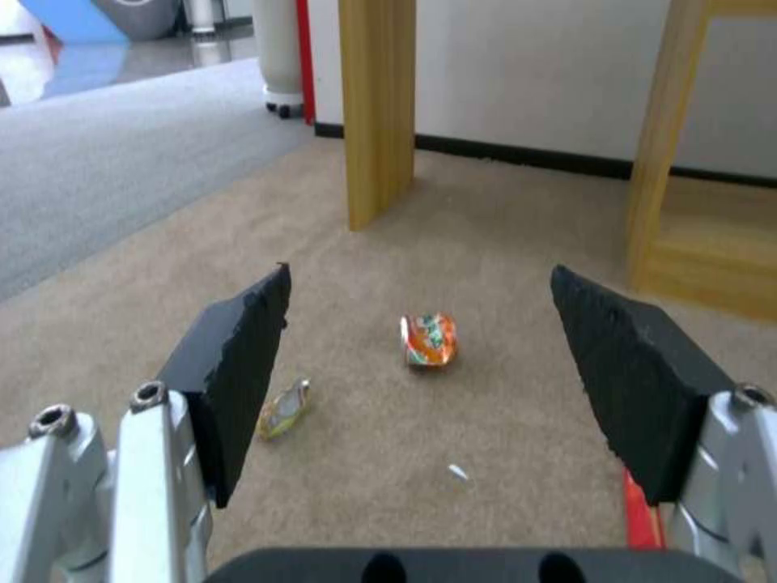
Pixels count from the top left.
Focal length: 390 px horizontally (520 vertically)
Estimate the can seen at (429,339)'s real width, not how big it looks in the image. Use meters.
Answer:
0.093
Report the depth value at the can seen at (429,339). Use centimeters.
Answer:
68.1
